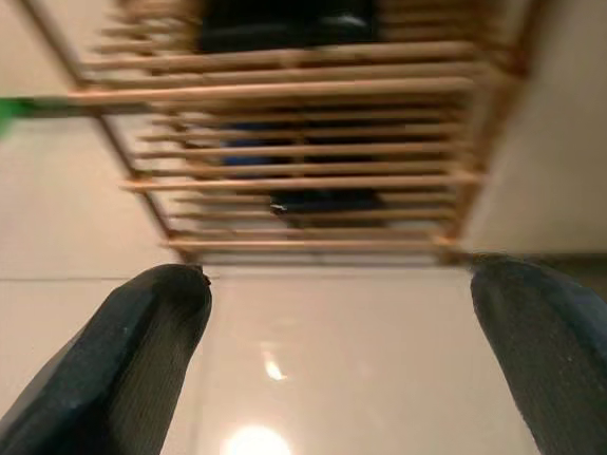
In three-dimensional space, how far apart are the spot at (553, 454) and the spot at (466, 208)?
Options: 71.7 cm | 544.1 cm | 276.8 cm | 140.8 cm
71.7 cm
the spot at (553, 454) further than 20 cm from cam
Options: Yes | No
No
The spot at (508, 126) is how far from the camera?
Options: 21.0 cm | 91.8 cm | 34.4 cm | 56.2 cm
56.2 cm
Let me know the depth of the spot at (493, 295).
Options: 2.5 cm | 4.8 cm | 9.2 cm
9.2 cm
